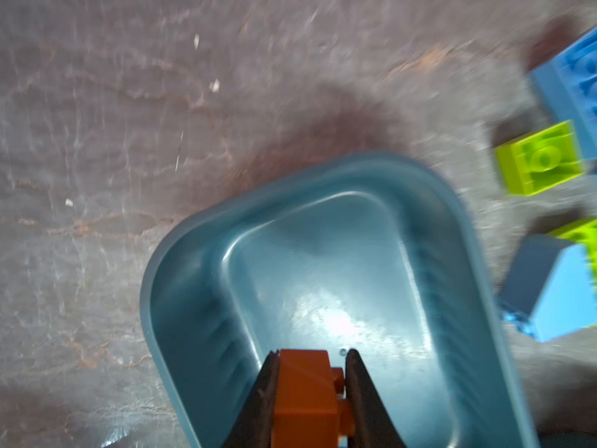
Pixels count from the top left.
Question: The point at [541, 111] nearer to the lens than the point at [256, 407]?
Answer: no

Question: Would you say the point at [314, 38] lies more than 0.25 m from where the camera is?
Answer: no

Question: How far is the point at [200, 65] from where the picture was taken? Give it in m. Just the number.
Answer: 0.174

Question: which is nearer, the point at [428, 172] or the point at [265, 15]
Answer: point at [428, 172]

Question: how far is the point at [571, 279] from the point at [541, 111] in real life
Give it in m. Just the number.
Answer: 0.102

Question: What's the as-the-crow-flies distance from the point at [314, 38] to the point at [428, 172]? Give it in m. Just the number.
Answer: 0.119

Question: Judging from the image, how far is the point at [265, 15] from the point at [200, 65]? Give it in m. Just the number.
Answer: 0.053

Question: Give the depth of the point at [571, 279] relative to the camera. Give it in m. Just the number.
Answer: 0.140

